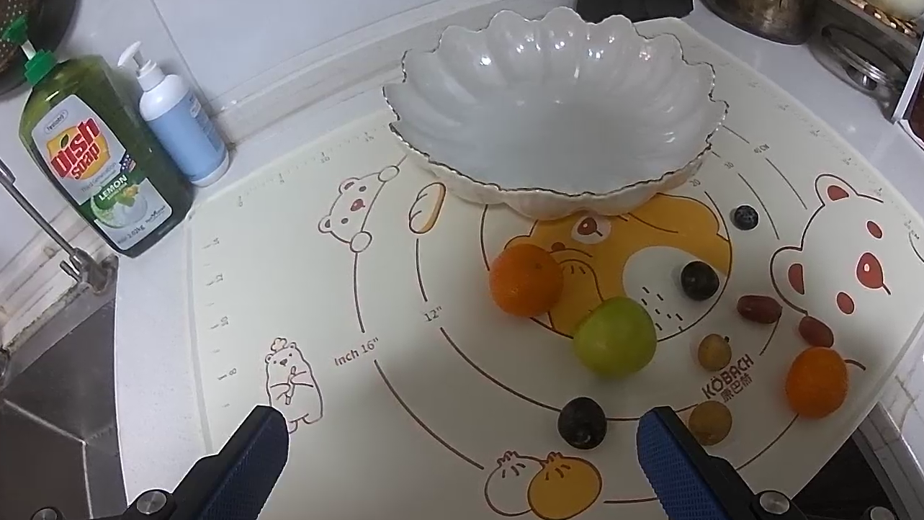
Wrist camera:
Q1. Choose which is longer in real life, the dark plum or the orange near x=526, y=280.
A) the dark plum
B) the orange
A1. B)

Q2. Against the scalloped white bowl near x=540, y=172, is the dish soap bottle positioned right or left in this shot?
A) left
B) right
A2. A)

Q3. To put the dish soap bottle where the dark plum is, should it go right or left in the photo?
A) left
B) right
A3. B)

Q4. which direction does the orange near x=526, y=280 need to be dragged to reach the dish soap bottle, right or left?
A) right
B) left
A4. B)

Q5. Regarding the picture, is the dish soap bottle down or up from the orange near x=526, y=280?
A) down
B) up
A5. B)

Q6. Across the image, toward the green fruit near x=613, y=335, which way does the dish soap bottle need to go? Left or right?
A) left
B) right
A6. B)

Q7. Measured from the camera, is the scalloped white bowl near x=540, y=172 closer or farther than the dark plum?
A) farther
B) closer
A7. A)

